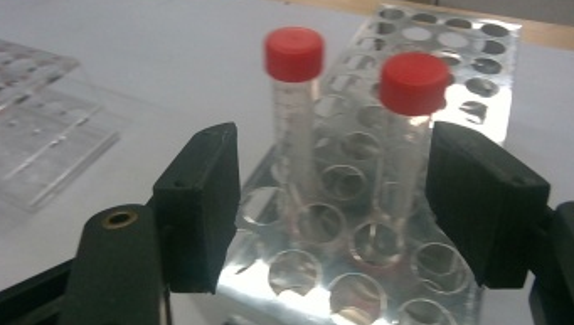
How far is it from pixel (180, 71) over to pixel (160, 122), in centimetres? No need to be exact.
7 cm
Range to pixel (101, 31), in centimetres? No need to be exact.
42 cm
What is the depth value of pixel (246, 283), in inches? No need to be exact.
5 in
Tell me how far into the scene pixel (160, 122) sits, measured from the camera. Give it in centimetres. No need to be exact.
31 cm
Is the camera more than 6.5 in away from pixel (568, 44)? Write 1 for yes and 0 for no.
1
